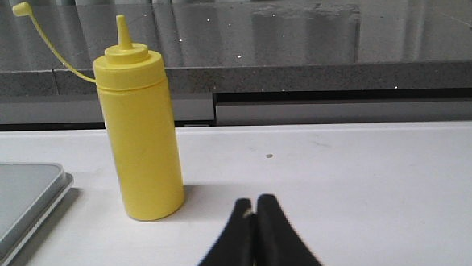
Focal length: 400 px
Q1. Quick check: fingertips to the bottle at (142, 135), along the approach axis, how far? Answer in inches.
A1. Depth-wise, along the approach, the bottle at (142, 135) lies in front of the fingers by 9.2 inches.

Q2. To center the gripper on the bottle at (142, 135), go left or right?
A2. The lateral correction needed for the bottle at (142, 135) is to the left.

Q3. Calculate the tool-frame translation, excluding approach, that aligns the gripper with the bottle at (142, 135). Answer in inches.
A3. The in-plane displacement from the gripper axis to the bottle at (142, 135) amounts to 4.2 inches left and 2.8 inches down.

